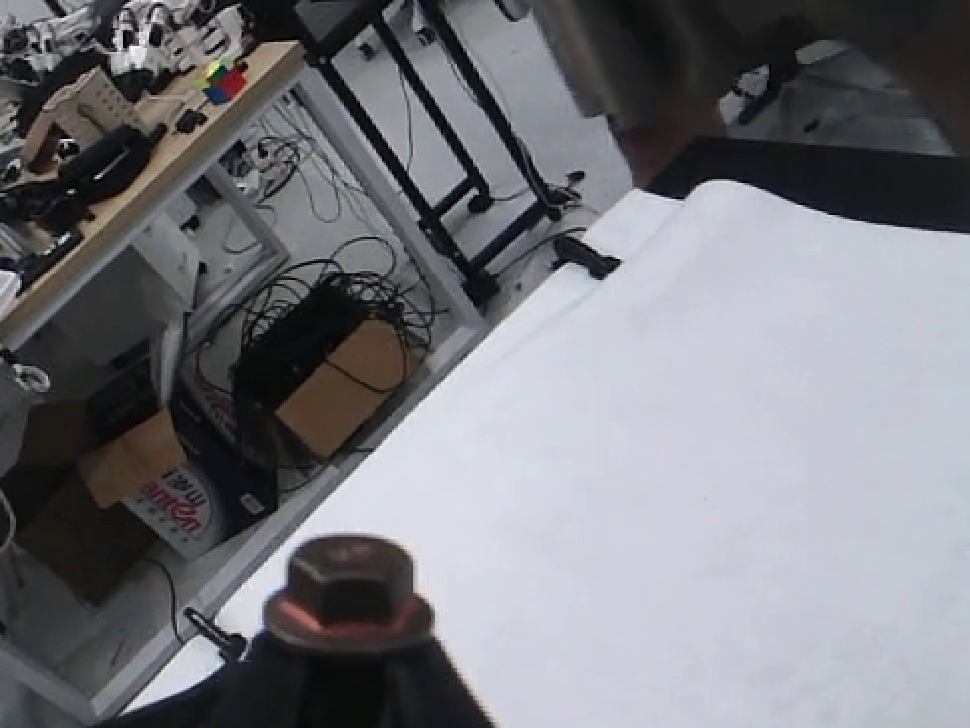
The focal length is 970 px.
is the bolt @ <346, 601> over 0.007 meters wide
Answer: yes
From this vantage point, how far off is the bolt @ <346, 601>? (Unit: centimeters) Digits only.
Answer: 11.6
